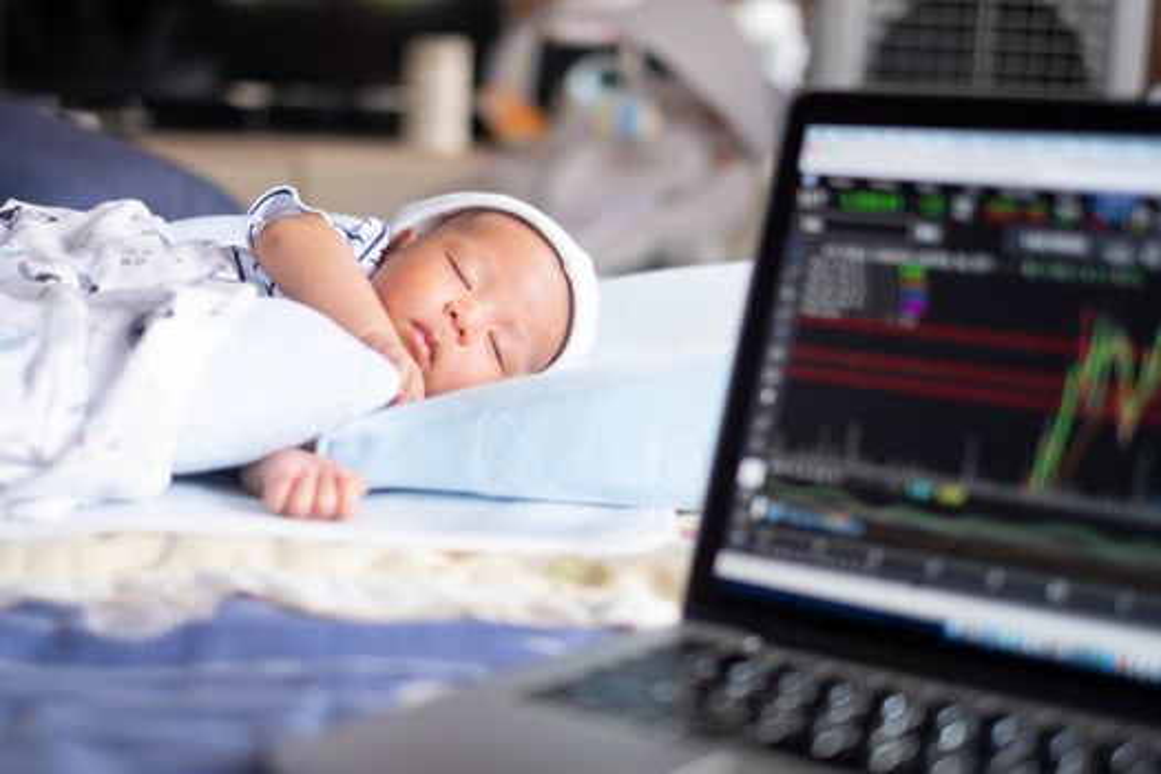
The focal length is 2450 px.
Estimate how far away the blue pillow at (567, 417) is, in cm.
112.5
